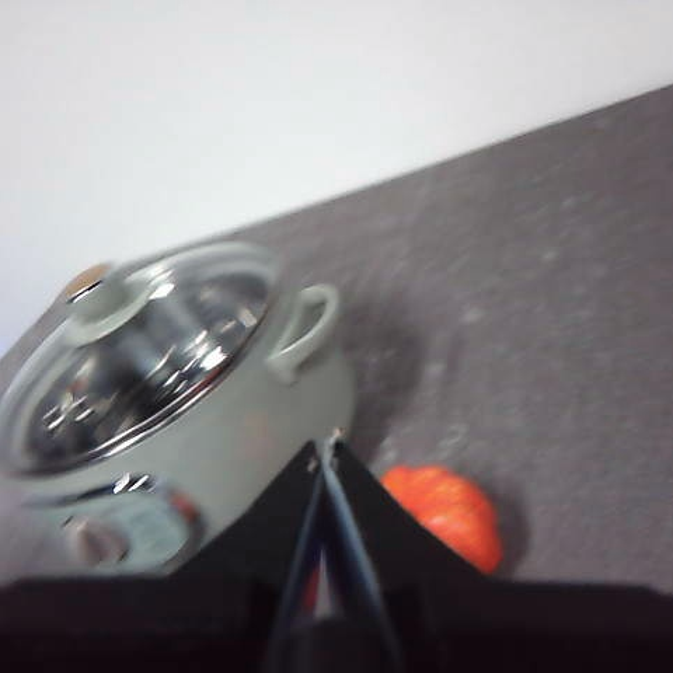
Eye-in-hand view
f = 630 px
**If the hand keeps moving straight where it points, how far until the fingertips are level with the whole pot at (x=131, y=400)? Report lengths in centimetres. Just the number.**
29.3

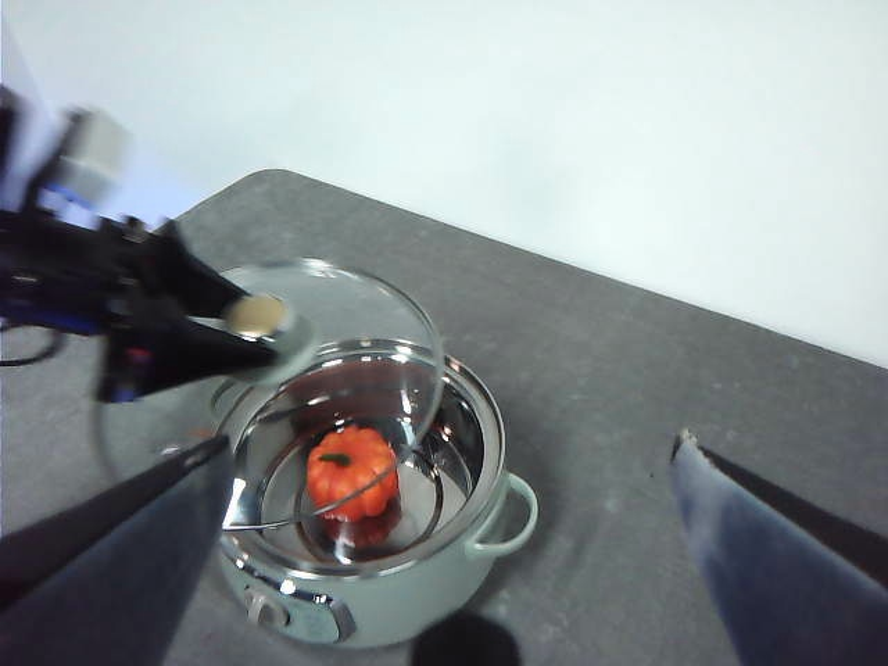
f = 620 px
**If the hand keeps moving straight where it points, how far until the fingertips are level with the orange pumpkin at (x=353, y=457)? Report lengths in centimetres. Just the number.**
33.6

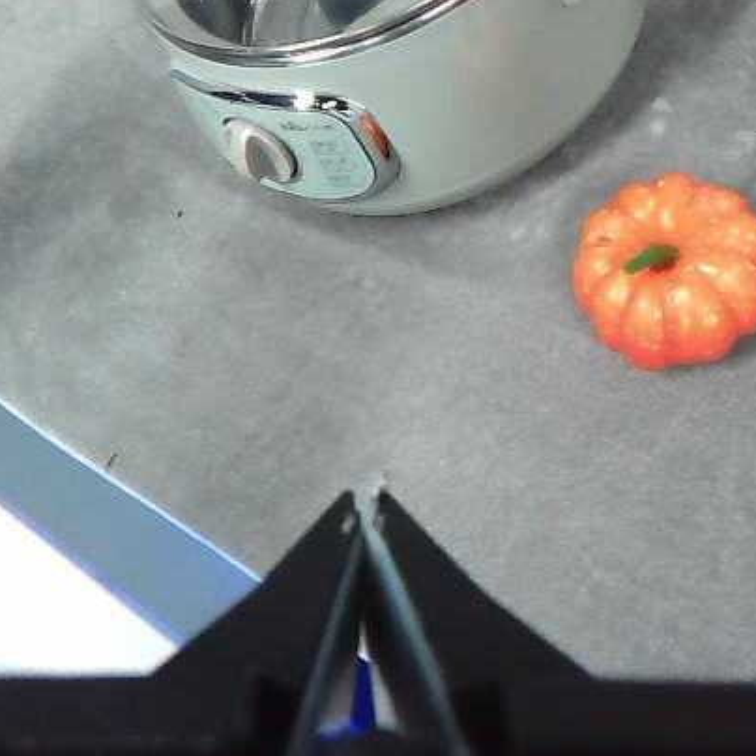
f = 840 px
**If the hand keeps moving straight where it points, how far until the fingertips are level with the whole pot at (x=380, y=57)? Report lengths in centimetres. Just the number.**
24.5

